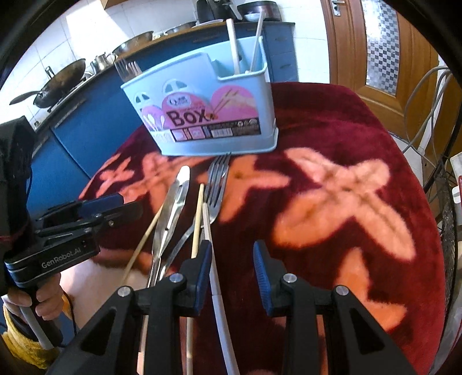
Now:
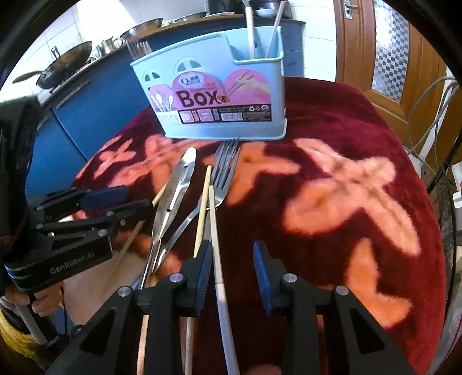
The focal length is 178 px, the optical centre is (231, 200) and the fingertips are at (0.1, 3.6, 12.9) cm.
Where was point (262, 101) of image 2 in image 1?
[249, 116]
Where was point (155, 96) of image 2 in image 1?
[147, 116]
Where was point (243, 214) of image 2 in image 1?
[235, 230]
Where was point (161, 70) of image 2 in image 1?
[150, 92]
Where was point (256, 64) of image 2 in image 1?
[240, 79]
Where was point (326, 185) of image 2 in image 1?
[316, 196]
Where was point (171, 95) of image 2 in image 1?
[162, 115]
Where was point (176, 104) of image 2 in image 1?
[167, 124]
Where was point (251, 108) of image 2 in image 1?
[240, 123]
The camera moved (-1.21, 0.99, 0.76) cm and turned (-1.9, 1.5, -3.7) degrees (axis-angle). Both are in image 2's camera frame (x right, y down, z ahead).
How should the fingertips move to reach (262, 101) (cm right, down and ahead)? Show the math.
In image 1: (249, 116)
Lens distortion: too large to triangulate
Depth ~ 17.2 cm
Right of the camera ~ 3.4 cm
Down from the camera ~ -10.9 cm
Offset = (right, down, depth) - fingertips = (3.4, -10.9, 17.2) - (0.1, 3.6, 12.9) = (3.3, -14.5, 4.3) cm
If I closed now, would that point be between the fingertips? no
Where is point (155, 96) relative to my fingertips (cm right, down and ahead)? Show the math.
In image 1: (147, 116)
Lens distortion: too large to triangulate
Depth ~ 19.5 cm
Right of the camera ~ -10.4 cm
Down from the camera ~ -14.2 cm
Offset = (right, down, depth) - fingertips = (-10.4, -14.2, 19.5) - (0.1, 3.6, 12.9) = (-10.5, -17.8, 6.6) cm
If I closed now, would that point be between the fingertips? no
